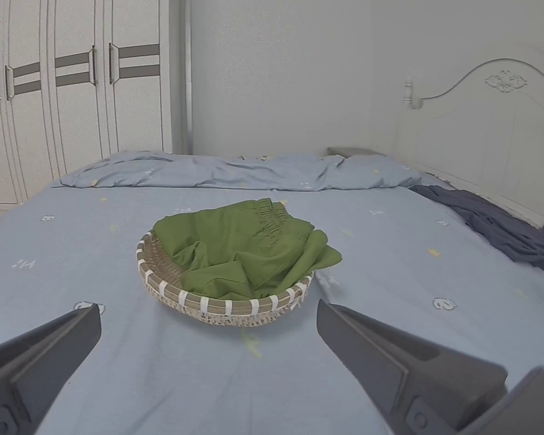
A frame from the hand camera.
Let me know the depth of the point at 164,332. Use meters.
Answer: About 0.291 meters
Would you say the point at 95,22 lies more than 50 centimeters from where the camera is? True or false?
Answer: True
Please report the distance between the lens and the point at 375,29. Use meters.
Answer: About 1.645 meters
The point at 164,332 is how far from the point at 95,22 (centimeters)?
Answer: About 158.2 centimeters
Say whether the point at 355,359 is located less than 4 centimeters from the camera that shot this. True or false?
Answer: False
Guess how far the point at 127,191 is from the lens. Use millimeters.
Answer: About 751 millimeters
